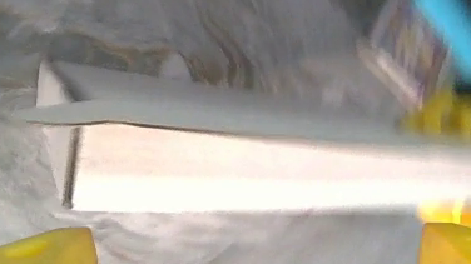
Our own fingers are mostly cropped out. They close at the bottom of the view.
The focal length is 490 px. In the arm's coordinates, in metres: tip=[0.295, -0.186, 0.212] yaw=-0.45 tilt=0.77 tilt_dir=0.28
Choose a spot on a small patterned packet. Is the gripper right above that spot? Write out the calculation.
Small patterned packet: at (400, 45)
Where the gripper would land: (121, 189)
Offset right in the image ≈ 0.269 m
Offset up in the image ≈ 0.063 m
Image right, in the arm's axes = (cos(yaw), sin(yaw)) = (cos(-0.45), sin(-0.45)) = (0.900, -0.435)
Image up, in the arm's axes = (-sin(yaw), cos(yaw)) = (0.435, 0.900)
Move = offset right · image right + offset up · image up = 0.269 · (0.900, -0.435) + 0.063 · (0.435, 0.900) = (0.270, -0.060) m
Target = tip + move = (0.295, -0.186) + (0.270, -0.060) = (0.565, -0.246) m
Length of the move = √(0.270² + (-0.060)²) = 0.277 m
Lined up (within 0.02 m)? 0.277 ≥ 0.02, so no
